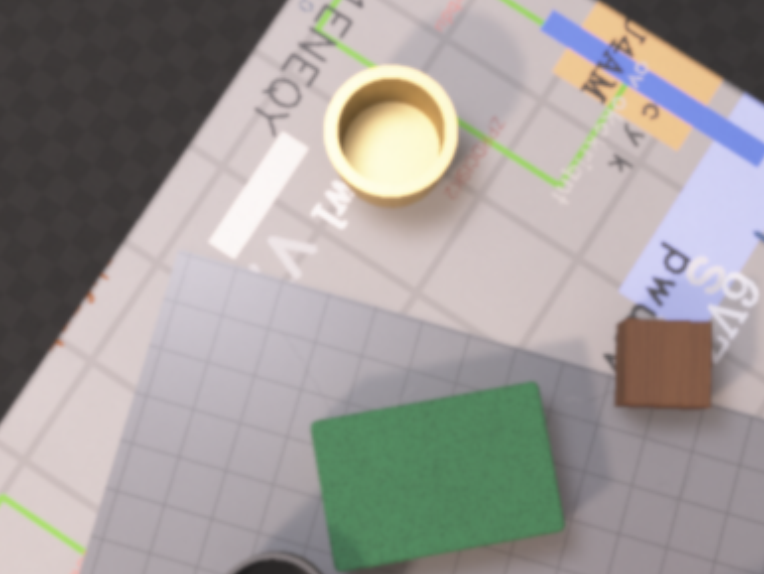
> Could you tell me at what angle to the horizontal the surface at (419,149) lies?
approx. 0 deg
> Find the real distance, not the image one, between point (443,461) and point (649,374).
approx. 0.092 metres
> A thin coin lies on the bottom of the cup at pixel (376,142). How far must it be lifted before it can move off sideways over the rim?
approx. 0.043 metres
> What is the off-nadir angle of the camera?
approx. 6 deg
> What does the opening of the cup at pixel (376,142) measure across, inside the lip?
approx. 0.045 metres
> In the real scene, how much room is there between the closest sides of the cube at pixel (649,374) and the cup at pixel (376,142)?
approx. 0.096 metres
